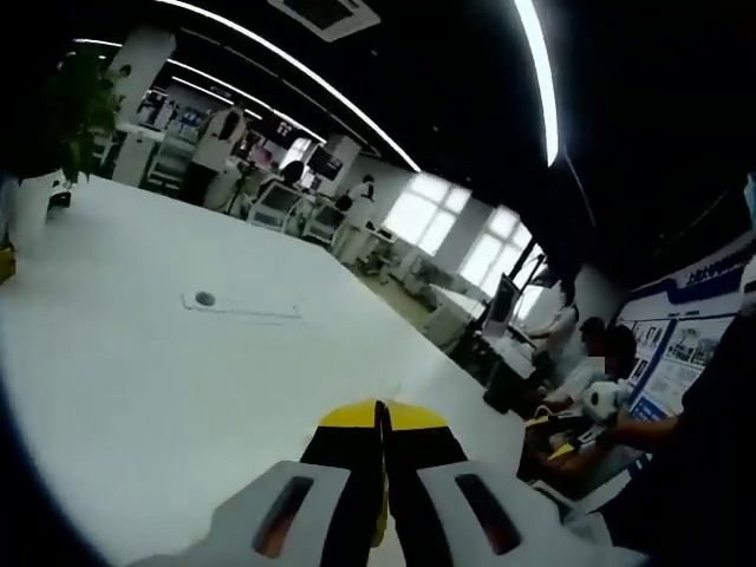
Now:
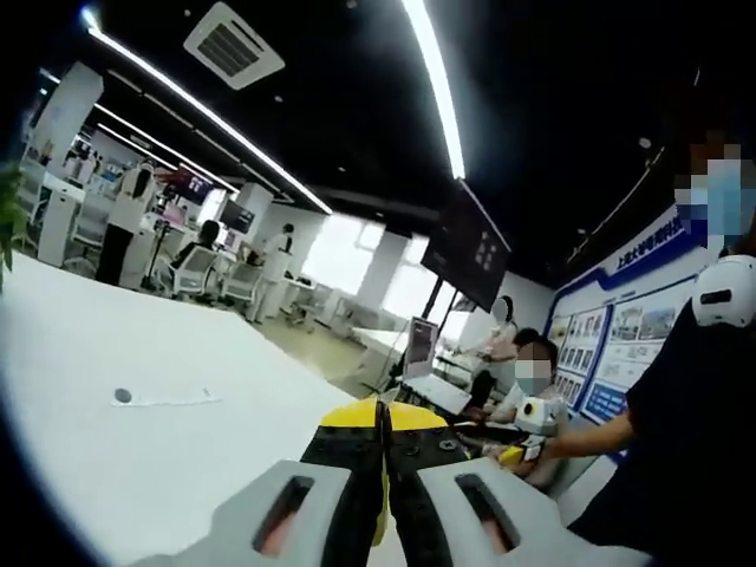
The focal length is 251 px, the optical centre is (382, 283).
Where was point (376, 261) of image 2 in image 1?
[458, 226]
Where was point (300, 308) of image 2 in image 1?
[377, 260]
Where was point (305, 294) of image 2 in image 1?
[384, 246]
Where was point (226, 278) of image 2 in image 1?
[308, 219]
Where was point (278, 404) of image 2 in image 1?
[362, 332]
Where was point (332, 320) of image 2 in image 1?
[406, 276]
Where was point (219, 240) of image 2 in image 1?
[304, 183]
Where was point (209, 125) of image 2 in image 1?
[296, 75]
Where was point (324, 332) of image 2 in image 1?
[396, 287]
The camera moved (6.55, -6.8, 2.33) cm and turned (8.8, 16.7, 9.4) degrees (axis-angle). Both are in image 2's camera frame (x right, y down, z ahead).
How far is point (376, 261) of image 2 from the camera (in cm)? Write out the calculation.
In image 1: (458, 226)
Lens distortion: small
Corrected for the turn = (458, 226) rotated by (-8.8, -16.7, -9.4) degrees = (375, 262)
Disparity in x = 375 - 376 = -1 px, too small to triangulate
Depth ≈ 533.0 cm
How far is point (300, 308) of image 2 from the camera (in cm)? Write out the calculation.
In image 1: (377, 260)
Lens distortion: small
Corrected for the turn = (377, 260) rotated by (-8.8, -16.7, -9.4) degrees = (301, 306)
Disparity in y = 306 - 308 = -2 px, too small to triangulate
Depth ≈ 439.7 cm
